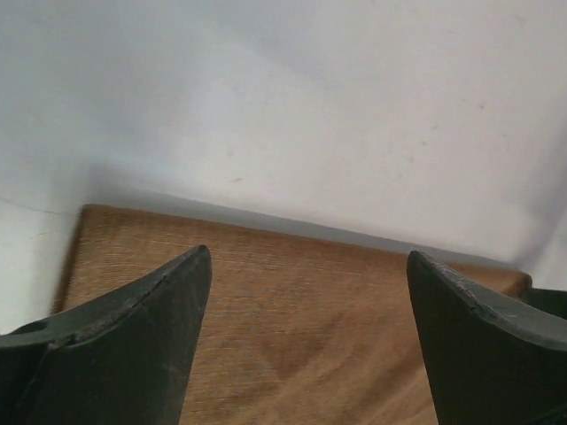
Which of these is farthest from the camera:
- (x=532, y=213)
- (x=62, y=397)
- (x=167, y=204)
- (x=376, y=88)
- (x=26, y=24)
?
(x=532, y=213)

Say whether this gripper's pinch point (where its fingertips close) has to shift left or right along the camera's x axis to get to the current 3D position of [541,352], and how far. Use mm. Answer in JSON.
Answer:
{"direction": "right", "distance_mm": 34}

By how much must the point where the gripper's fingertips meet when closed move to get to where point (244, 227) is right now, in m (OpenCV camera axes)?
(-0.030, -0.011, 0.051)

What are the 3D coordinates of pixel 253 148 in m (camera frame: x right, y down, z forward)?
(-0.014, -0.032, 0.189)

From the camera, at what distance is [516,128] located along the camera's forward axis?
0.327 meters

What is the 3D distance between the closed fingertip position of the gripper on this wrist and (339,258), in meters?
0.103

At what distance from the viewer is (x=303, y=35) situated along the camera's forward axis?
0.184 meters

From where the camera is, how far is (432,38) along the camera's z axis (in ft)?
0.767

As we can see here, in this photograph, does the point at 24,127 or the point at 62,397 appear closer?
the point at 62,397

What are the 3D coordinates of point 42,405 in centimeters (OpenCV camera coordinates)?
(-3.8, 3.1, 6.3)

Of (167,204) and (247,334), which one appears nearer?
(167,204)

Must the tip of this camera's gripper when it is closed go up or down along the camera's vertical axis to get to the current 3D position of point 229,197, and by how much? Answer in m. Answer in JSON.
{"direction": "up", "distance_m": 0.026}

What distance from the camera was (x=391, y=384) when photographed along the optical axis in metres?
0.338

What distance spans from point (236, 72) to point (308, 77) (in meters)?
0.040

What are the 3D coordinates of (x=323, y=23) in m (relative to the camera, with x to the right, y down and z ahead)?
(0.020, -0.094, 0.188)

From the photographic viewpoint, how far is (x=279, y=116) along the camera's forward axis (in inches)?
7.52

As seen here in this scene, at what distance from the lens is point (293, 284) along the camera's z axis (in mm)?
232

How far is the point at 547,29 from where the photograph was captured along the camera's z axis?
1.001 feet

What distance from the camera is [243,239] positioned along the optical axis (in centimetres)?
20.2

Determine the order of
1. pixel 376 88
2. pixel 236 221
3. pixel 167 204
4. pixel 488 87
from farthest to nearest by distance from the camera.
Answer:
pixel 488 87, pixel 376 88, pixel 236 221, pixel 167 204

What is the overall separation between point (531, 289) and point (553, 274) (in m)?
0.162

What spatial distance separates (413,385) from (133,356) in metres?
0.346

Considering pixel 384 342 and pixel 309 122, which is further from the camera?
pixel 384 342

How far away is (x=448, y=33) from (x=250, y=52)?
0.147 metres

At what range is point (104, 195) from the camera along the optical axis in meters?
0.158

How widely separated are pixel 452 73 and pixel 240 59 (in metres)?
0.162

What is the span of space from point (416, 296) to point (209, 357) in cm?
12.9
